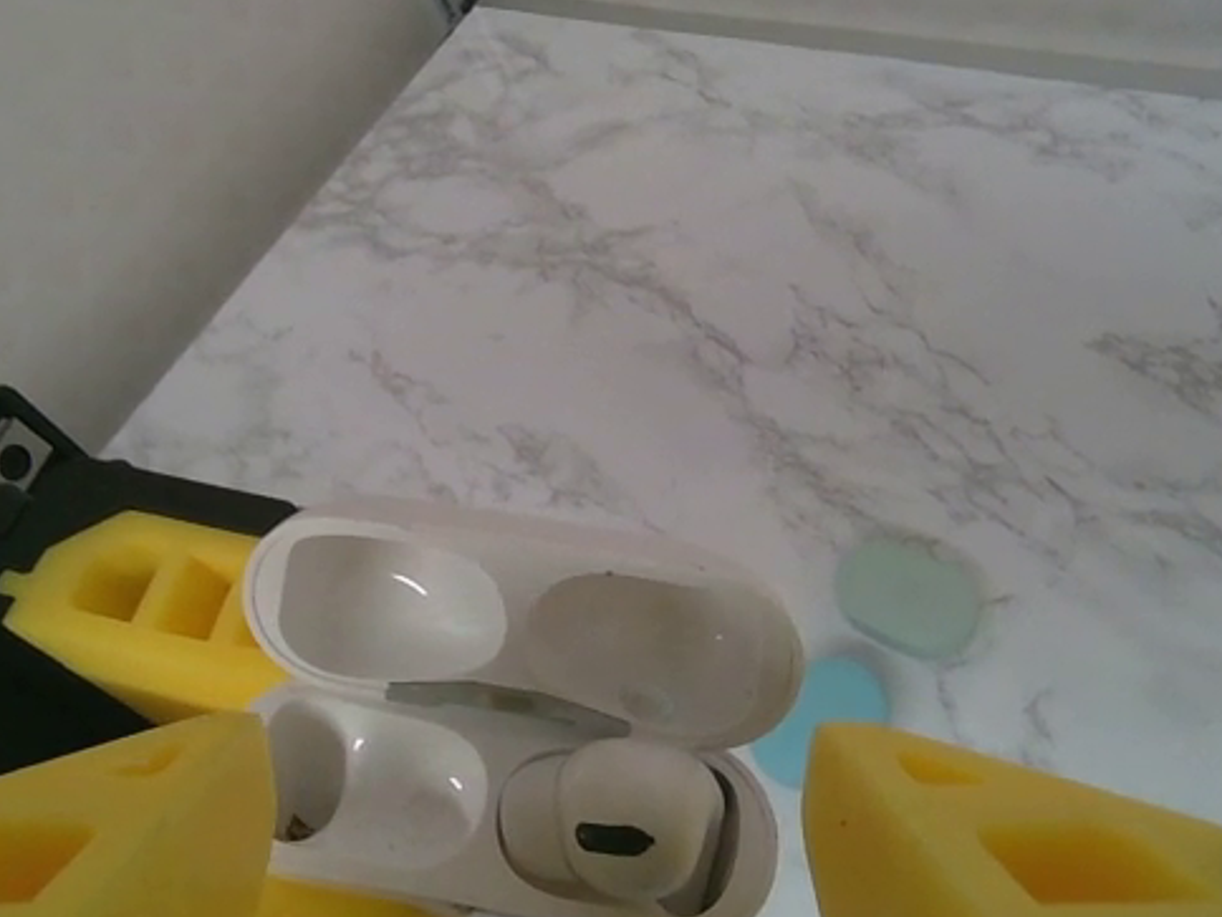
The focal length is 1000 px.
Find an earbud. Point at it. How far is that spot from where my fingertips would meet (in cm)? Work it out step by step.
Where the fingertips would meet: at (537, 760), depth ≈ 9.3 cm
Earbud: at (619, 817), depth ≈ 9.8 cm
Ahead = object depth - fingertip depth = 9.8 - 9.3 = 0.5 cm
Right of the fingertips ≈ 0.8 cm
Down from the fingertips ≈ 0.7 cm
Distance = √(ahead² + right² + down²) = √(0.5² + 0.8² + 0.7²) = 1.2 cm
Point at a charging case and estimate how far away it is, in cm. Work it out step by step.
Position in the image: (458, 645)
Opposite edges: (479, 913), (542, 521)
Size in pixels = √((542 - 479)² + (913 - 521)²) = 397 px
True size ≈ 3.9 cm
Distance from the camera = focal length · true size / size in pixels = 1000 · 3.9 / 397 = 9.8 cm
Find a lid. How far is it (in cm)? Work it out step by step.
Position in the image: (372, 594)
Opposite edges: (249, 572), (802, 663)
Size in pixels = √((802 - 249)² + (663 - 572)²) = 560 px
True size ≈ 6.0 cm
Distance from the camera = focal length · true size / size in pixels = 1000 · 6.0 / 560 = 10.7 cm
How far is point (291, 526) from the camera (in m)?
0.106
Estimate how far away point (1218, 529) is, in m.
0.412
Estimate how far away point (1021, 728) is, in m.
0.400
